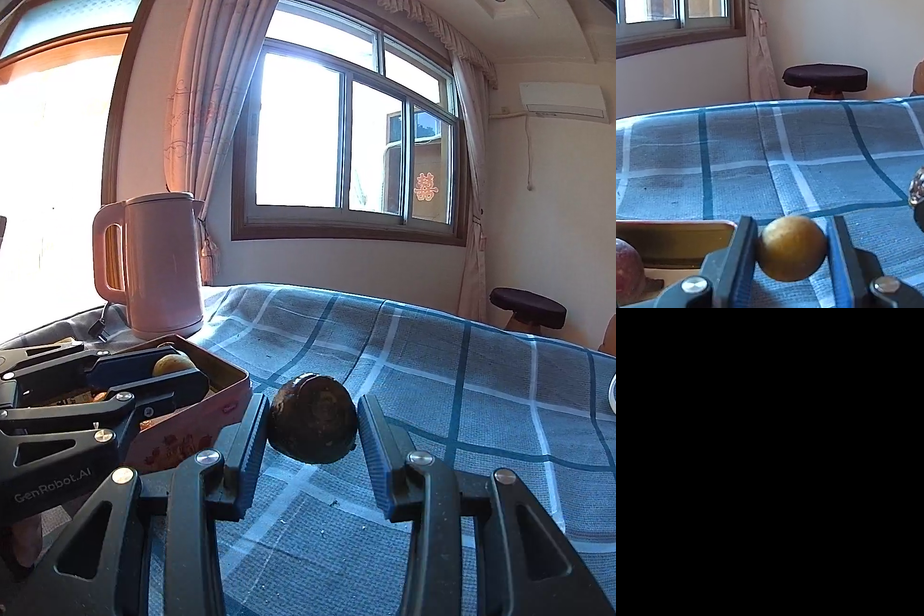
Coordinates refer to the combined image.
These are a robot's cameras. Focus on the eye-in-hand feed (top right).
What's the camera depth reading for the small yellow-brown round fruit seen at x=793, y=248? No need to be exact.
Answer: 11 cm.
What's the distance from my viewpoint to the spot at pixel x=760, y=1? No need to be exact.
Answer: 247 cm.
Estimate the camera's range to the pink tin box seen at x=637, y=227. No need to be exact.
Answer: 22 cm.
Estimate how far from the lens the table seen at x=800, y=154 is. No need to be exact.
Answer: 40 cm.
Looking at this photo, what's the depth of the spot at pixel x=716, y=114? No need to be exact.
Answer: 43 cm.
